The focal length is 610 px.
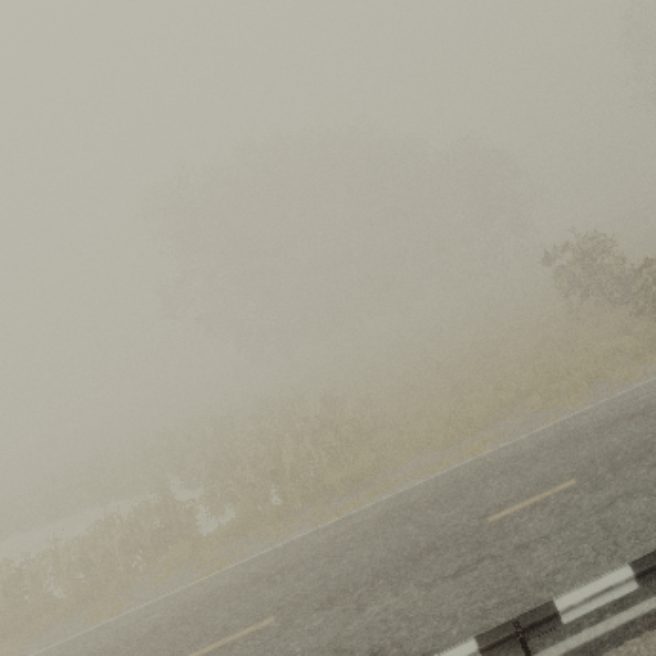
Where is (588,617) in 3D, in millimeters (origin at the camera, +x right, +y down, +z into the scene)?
(3403, 3648, 8132)

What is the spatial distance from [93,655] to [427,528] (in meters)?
7.16

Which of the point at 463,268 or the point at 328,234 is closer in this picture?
the point at 463,268

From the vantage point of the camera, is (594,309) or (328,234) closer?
(594,309)

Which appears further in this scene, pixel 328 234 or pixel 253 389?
pixel 328 234

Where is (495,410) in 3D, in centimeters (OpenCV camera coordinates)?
(518, 243, 1860)

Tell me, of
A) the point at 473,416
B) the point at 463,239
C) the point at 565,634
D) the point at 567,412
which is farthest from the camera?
the point at 463,239

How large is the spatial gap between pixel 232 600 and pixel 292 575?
4.24 feet

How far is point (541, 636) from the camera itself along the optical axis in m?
8.27

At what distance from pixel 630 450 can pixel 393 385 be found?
16315mm

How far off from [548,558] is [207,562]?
10.0 metres

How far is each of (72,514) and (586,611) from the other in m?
29.3

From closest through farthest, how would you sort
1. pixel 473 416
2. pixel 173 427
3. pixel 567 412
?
pixel 567 412, pixel 473 416, pixel 173 427

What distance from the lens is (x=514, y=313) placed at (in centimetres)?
3076

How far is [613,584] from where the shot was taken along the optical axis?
24.3 ft

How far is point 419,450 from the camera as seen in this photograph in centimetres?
1808

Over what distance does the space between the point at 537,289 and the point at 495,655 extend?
31.4 metres

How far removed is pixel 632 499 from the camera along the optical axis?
9.87 m
